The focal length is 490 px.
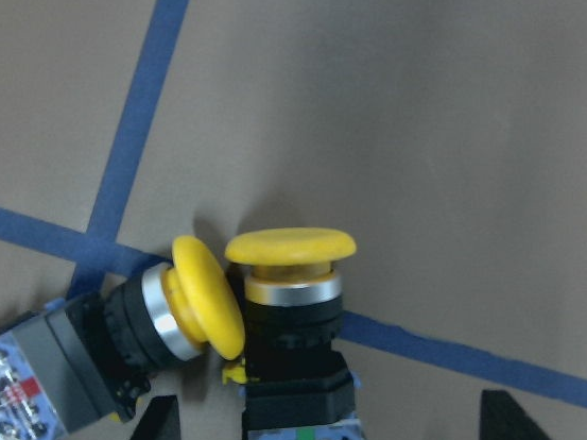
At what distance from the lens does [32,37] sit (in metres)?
0.159

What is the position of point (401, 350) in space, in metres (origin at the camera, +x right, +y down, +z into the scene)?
(0.038, 0.046, 0.173)

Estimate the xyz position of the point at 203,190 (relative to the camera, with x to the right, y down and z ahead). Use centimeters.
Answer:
(-3.0, -1.0, 16.5)

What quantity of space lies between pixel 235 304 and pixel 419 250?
0.069 meters

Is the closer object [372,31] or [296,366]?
[296,366]

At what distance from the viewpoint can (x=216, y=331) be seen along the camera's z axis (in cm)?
13.1

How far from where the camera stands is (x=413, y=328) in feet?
0.567

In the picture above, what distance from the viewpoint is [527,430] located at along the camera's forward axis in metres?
0.119

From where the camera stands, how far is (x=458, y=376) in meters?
0.175

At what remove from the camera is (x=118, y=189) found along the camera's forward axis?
6.40 inches

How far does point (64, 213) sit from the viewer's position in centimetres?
16.1

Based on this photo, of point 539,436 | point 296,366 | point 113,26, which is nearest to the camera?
point 539,436

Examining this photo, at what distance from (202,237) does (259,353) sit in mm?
45

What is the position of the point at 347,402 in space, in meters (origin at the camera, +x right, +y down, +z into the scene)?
(0.016, 0.053, 0.143)

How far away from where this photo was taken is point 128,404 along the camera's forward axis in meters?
0.139

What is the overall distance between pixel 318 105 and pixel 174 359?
0.094 metres

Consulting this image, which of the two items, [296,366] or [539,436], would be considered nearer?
[539,436]

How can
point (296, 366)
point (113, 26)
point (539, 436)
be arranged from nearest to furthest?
point (539, 436) → point (296, 366) → point (113, 26)

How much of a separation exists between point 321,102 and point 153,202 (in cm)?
6.6

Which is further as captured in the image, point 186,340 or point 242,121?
point 242,121

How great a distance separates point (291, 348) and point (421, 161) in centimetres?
8.0

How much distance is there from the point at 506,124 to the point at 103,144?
138mm

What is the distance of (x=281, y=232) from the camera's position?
155 mm
